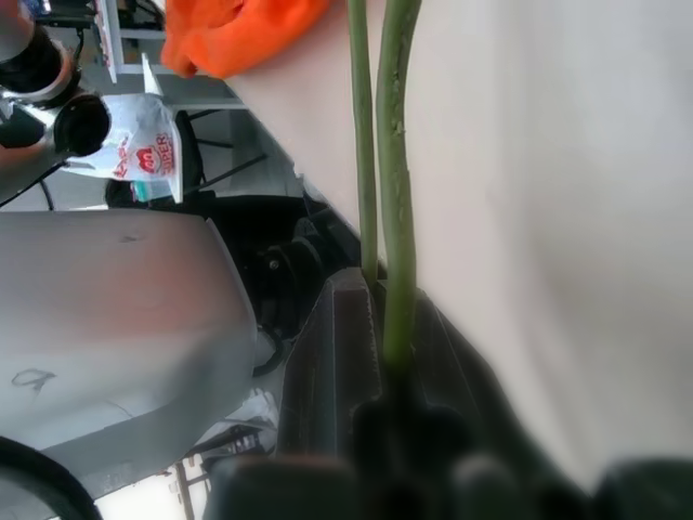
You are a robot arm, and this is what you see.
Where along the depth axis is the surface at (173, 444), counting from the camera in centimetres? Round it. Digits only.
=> 29
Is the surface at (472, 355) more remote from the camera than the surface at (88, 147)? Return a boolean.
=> false
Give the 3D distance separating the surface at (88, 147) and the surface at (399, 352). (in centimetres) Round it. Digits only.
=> 42
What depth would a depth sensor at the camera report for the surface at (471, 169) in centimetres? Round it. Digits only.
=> 12
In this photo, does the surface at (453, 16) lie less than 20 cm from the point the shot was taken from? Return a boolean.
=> true
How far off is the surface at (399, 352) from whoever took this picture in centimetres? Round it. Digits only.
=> 6
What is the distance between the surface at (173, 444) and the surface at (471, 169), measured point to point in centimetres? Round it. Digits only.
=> 27
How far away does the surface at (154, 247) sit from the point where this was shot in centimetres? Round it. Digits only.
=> 31
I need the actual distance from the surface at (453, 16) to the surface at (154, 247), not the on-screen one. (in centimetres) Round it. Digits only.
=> 26
